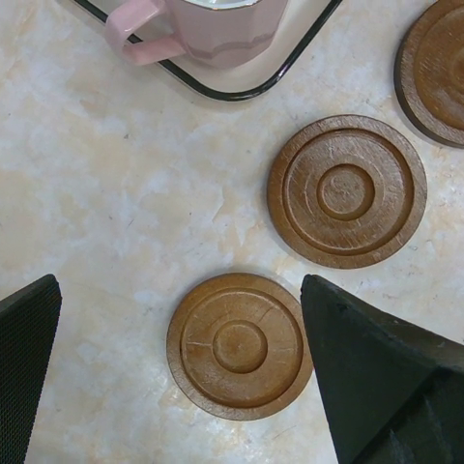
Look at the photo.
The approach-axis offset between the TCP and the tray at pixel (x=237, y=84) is 20 cm.
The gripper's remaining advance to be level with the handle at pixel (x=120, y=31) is 14 cm.
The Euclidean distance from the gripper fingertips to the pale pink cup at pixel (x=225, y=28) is 15 cm.
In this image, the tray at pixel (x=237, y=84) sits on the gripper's right.
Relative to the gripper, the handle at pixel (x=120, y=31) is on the left.
